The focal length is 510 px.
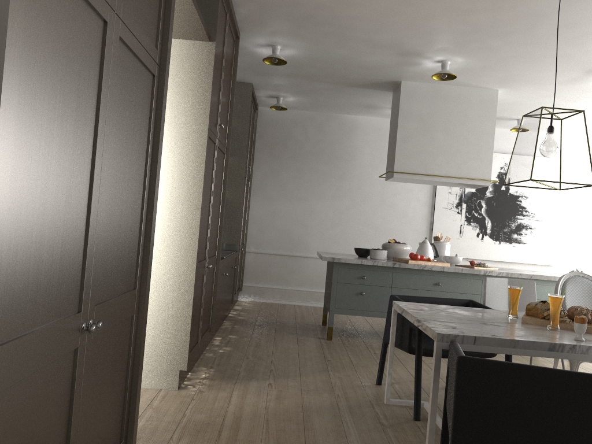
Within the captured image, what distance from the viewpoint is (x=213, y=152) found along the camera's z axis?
10.8 ft

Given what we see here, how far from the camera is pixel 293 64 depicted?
14.8 feet

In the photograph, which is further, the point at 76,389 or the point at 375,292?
the point at 375,292

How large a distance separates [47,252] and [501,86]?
444 centimetres

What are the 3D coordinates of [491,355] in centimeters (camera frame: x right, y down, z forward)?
(112, 77, 295)

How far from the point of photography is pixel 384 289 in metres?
4.42

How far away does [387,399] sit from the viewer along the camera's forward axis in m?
2.90

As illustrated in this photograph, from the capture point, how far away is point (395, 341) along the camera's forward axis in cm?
302

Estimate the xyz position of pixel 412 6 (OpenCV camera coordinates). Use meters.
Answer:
(0.72, -1.33, 3.17)

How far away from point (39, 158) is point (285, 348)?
317cm

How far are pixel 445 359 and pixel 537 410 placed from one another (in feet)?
8.62

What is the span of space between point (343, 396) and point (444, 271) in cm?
187

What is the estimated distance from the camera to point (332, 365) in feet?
11.9

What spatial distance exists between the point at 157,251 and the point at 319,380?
1.30 meters

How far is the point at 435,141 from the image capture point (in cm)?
471

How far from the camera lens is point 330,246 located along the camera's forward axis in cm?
629

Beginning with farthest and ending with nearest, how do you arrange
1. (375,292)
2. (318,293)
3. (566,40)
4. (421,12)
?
(318,293) → (375,292) → (566,40) → (421,12)

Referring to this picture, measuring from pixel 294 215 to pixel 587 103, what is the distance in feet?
10.8

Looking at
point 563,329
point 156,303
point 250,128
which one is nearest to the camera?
point 563,329

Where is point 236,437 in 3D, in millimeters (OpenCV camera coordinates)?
(-265, 958, 2274)

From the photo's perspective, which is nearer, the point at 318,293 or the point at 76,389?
the point at 76,389

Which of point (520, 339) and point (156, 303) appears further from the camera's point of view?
point (156, 303)

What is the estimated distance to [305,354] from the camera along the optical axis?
3860 millimetres
